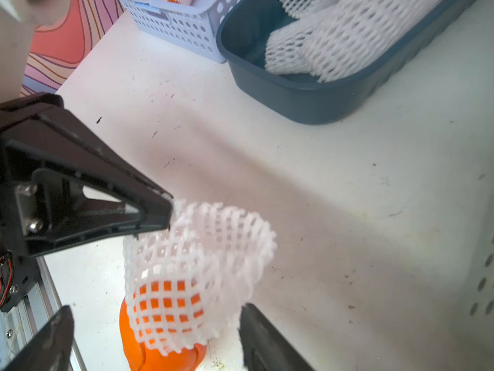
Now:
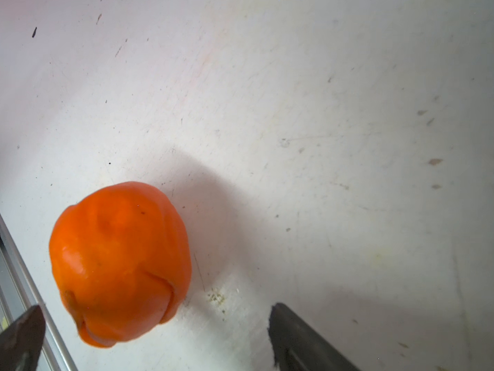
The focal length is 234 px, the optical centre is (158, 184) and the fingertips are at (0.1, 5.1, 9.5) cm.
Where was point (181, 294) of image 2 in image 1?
[201, 357]
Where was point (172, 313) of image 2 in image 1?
[194, 370]
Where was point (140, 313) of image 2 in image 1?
[180, 366]
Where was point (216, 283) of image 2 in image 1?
[219, 354]
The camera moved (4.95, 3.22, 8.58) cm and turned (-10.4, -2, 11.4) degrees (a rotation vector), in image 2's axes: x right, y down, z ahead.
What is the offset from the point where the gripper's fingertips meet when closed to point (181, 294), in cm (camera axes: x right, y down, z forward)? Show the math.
Same point in image 1: (201, 357)
Lens distortion: small
With the camera's turn undone = (201, 357) rotated by (10.4, 2, -11.4) degrees = (231, 289)
Parallax in x = 231 - 181 = 50 px
Pixels from centre = 231 - 158 = 73 px
Depth = (focal length * move right - pixels from centre * move ahead) / parallax = (234 * 4.95 - 73 * 8.58) / 50 = (1158.3 - 626.34) / 50 = 531.96 / 50 = 10.6 cm
Right of the camera ≈ 1.0 cm
Down from the camera ≈ 4.7 cm
Offset = (right, down, depth) - fingertips = (1.0, 4.7, 10.6) - (0.1, 5.1, 9.5) = (0.9, -0.4, 1.1) cm
Would the fingertips close on that exact spot? maybe
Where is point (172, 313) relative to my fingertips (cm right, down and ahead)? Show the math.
Same point in image 1: (194, 370)
Lens distortion: small
With the camera's turn undone = (194, 370) rotated by (10.4, 2, -11.4) degrees = (226, 300)
Parallax in x = 226 - 172 = 54 px
Pixels from centre = 226 - 158 = 68 px
Depth = (focal length * move right - pixels from centre * move ahead) / parallax = (234 * 4.95 - 68 * 8.58) / 54 = (1158.3 - 583.44) / 54 = 574.86 / 54 = 10.6 cm
Right of the camera ≈ 0.6 cm
Down from the camera ≈ 5.4 cm
Offset = (right, down, depth) - fingertips = (0.6, 5.4, 10.6) - (0.1, 5.1, 9.5) = (0.5, 0.3, 1.1) cm
Would the fingertips close on that exact spot? maybe
